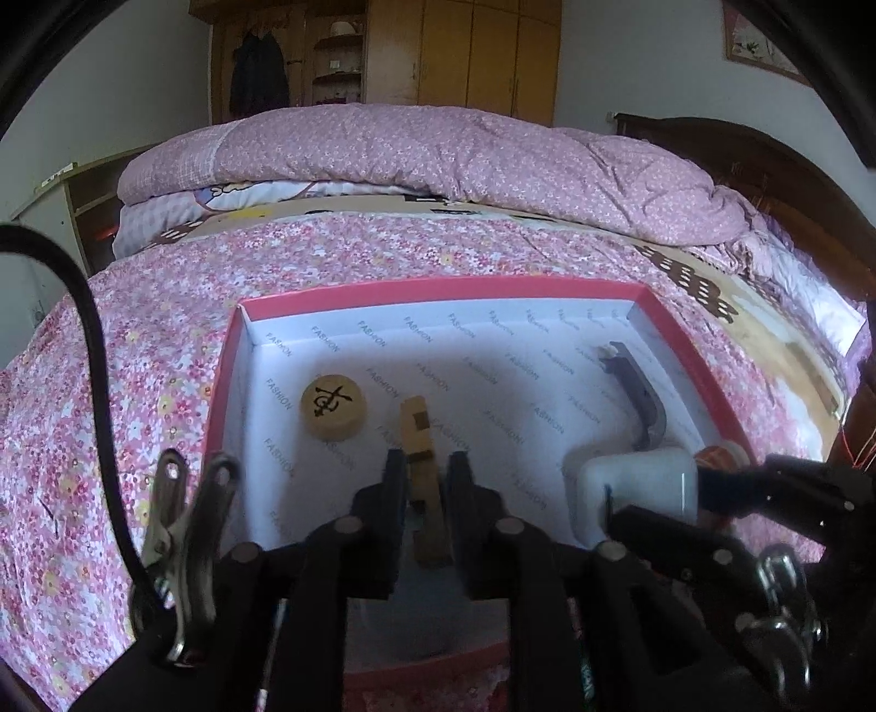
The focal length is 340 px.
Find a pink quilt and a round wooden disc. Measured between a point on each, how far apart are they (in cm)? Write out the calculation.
Pink quilt: pixel (165, 302), depth ≈ 23.1 cm
Round wooden disc: pixel (333, 401), depth ≈ 14.6 cm
Difference in the image plane ≈ 20.6 cm
Depth difference = 23.1 - 14.6 = 8.5 cm
Total distance = sqrt(difference in the image plane^2 + depth difference^2) = sqrt(20.6^2 + 8.5^2) = 22.3 cm
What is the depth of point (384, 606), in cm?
10.3
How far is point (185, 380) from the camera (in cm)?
15.6
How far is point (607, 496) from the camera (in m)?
0.116
